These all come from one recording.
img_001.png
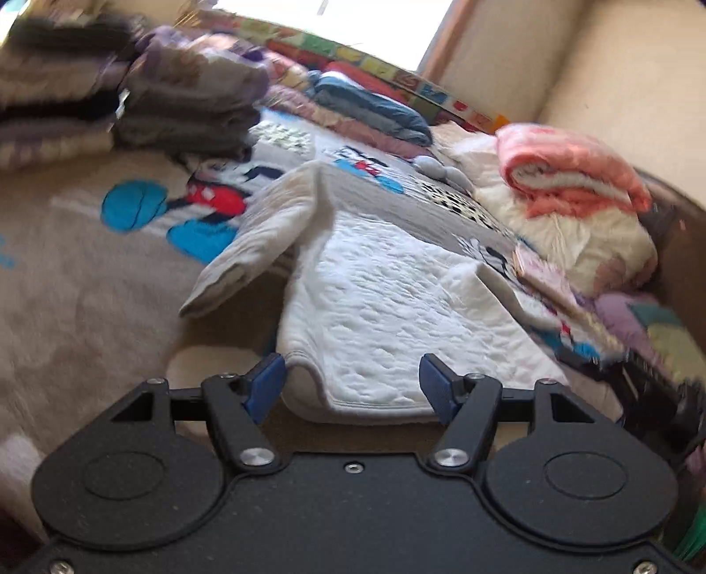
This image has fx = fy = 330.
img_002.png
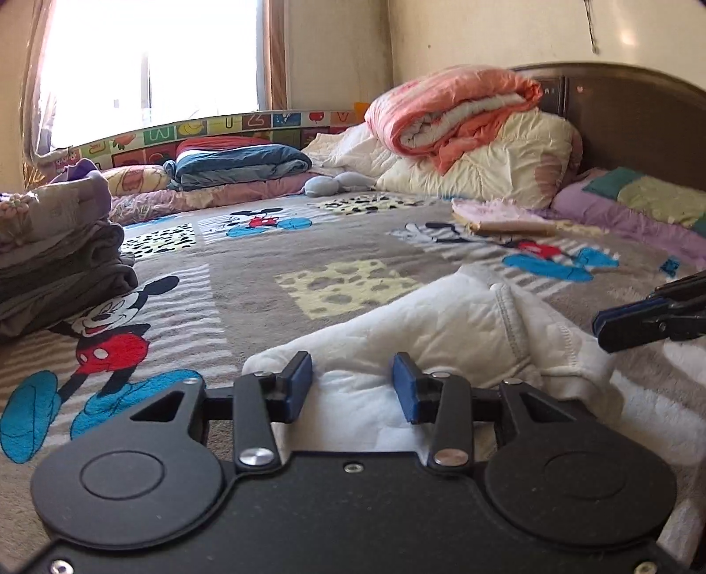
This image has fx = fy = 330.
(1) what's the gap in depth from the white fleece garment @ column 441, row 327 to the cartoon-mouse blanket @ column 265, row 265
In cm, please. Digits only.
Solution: 28.5
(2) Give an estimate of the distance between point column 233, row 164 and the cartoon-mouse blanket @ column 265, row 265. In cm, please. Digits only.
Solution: 90.7
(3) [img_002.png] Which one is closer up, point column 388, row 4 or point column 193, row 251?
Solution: point column 193, row 251
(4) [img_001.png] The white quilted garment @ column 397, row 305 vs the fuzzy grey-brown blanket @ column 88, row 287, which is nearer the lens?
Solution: fuzzy grey-brown blanket
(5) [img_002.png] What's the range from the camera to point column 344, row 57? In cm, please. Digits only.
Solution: 164.2
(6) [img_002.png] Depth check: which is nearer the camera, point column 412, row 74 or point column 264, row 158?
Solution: point column 264, row 158
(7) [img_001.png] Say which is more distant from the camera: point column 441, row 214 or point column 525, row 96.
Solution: point column 525, row 96
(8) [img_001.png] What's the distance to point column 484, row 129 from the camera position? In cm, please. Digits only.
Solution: 171.0
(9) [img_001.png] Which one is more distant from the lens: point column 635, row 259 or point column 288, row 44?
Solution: point column 288, row 44
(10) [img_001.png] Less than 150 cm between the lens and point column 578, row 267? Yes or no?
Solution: Yes.
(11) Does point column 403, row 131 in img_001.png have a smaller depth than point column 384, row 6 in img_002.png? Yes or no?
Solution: Yes.
